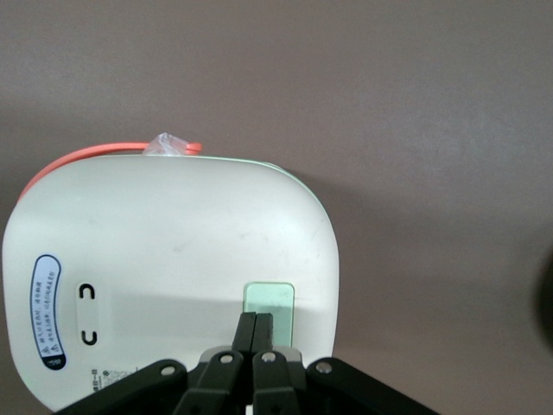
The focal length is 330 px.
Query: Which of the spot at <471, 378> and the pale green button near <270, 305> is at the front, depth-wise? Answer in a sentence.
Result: For the spot at <471, 378> versus the pale green button near <270, 305>, closer to the camera is the pale green button near <270, 305>.
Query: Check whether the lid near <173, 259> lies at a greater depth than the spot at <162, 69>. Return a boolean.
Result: false
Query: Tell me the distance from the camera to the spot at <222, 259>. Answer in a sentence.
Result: The camera's distance to the spot at <222, 259> comes out to 16.3 centimeters.
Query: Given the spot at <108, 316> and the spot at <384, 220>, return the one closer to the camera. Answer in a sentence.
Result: Measured from the camera, the closer of the spot at <108, 316> and the spot at <384, 220> is the spot at <108, 316>.
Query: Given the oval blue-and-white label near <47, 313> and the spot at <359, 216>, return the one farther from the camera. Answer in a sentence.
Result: In this photo, of the oval blue-and-white label near <47, 313> and the spot at <359, 216>, the more distant one is the spot at <359, 216>.
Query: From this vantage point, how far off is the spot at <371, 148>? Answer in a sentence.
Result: Along the camera's viewing axis, the spot at <371, 148> is 33.3 centimeters out.
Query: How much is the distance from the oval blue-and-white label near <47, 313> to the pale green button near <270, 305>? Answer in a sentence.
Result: The real-world distance between the oval blue-and-white label near <47, 313> and the pale green button near <270, 305> is approximately 11.4 centimeters.
